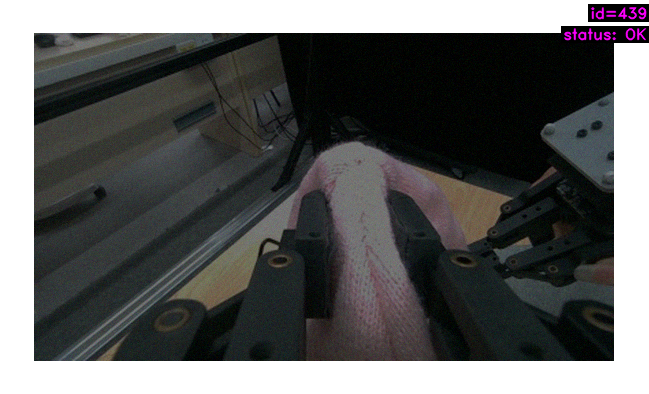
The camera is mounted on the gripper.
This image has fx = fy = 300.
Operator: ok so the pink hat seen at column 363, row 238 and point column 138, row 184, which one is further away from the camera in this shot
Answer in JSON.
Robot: {"value": "point column 138, row 184"}
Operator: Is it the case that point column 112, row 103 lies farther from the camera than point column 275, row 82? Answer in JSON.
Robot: {"value": false}
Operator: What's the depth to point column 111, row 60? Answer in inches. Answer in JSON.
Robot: {"value_in": 38.3}
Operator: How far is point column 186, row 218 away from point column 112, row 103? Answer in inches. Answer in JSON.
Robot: {"value_in": 21.4}
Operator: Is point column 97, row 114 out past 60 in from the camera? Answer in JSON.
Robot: {"value": false}
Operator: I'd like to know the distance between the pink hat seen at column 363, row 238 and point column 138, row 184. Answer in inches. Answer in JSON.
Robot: {"value_in": 71.2}
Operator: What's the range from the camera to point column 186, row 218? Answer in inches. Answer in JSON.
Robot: {"value_in": 53.5}
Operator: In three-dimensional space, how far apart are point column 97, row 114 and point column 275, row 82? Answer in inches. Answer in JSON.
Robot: {"value_in": 34.3}
